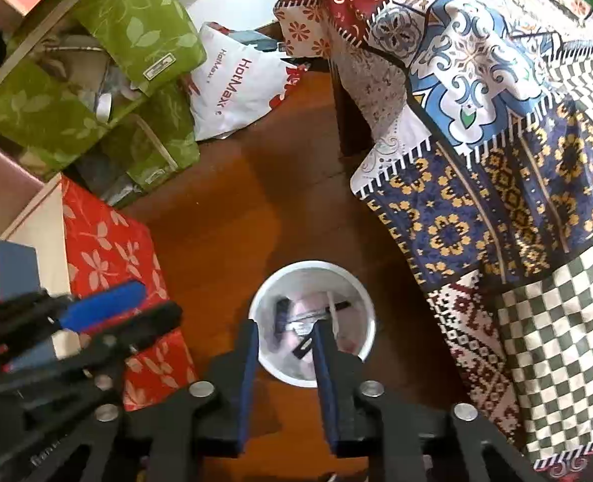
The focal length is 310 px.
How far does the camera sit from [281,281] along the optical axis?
468 mm

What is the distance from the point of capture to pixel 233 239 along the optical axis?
27.98 inches

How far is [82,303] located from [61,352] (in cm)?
34.1

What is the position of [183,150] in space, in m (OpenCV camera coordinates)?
(-0.293, -0.241, 0.750)

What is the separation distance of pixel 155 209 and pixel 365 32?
0.703m

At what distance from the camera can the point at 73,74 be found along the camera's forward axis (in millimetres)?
362

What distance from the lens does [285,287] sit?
1.640 feet

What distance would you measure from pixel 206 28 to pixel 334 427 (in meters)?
0.821

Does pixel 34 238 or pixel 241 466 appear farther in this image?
pixel 241 466

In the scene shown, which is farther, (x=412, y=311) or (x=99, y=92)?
(x=412, y=311)

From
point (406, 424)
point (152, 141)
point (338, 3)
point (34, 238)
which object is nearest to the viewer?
point (406, 424)

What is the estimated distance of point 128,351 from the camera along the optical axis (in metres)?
0.115

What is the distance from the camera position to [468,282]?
26.9 centimetres

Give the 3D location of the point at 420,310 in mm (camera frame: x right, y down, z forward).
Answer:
(253, 139, 581)

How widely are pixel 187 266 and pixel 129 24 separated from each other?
548mm

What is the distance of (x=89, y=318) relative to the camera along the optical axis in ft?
0.452

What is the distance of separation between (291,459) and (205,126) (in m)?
0.840

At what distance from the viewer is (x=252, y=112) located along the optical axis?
77.9 cm

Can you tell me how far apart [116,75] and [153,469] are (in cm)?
59.2

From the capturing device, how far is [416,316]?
0.580 m

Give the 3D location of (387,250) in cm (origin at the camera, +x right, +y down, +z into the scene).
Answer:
(19.2, 1.9, 63.5)

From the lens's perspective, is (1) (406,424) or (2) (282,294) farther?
(2) (282,294)

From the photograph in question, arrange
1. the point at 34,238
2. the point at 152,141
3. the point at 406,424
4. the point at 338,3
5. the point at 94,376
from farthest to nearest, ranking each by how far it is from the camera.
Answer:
the point at 152,141, the point at 34,238, the point at 338,3, the point at 94,376, the point at 406,424
